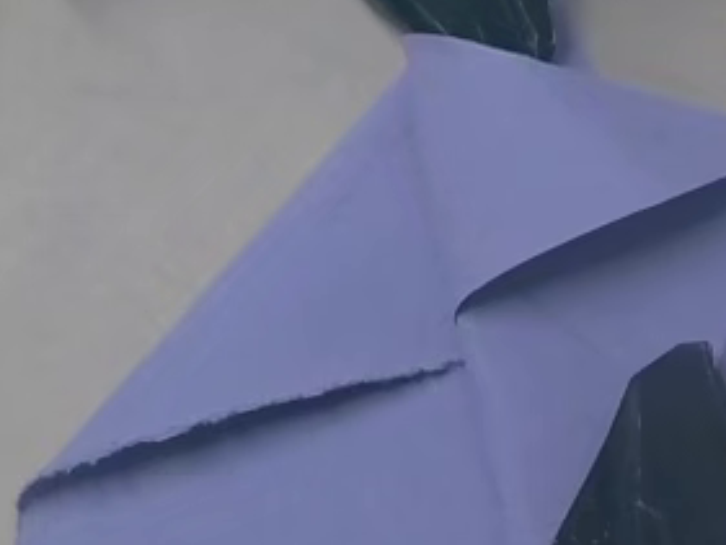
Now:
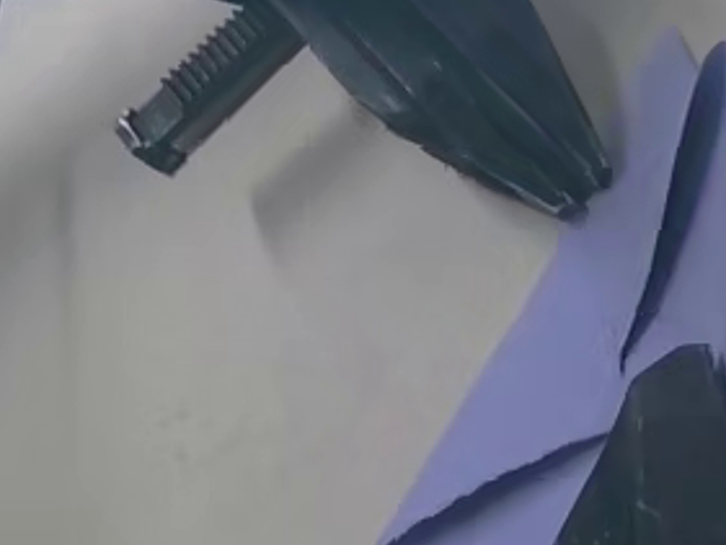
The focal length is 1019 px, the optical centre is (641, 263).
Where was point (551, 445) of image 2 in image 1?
[341, 380]
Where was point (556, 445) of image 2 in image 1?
[347, 381]
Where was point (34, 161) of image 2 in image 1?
out of view
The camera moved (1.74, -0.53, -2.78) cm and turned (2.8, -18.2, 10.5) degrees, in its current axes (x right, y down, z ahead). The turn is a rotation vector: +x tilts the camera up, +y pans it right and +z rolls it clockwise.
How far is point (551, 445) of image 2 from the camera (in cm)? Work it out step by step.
Same point in image 1: (341, 380)
Lens distortion: small
Without the rotation = (341, 380) rotated by (-2.8, 18.2, -10.5) degrees = (700, 448)
Disparity in x = 700 - 551 = 149 px
Pixels from centre = 700 - 641 = 59 px
Depth = (focal length * move right - pixels from centre * move ahead) / disparity = (1019 * 1.74 - 59 * (-2.78)) / 149 = (1773.06 - (-164.02)) / 149 = 1937.08 / 149 = 13.0 cm
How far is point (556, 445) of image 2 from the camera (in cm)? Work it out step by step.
Same point in image 1: (347, 381)
Lens distortion: small
Without the rotation = (347, 381) rotated by (-2.8, 18.2, -10.5) degrees = (706, 448)
Disparity in x = 706 - 556 = 150 px
Pixels from centre = 706 - 641 = 65 px
Depth = (focal length * move right - pixels from centre * move ahead) / disparity = (1019 * 1.74 - 65 * (-2.78)) / 150 = (1773.06 - (-180.7)) / 150 = 1953.76 / 150 = 13.0 cm
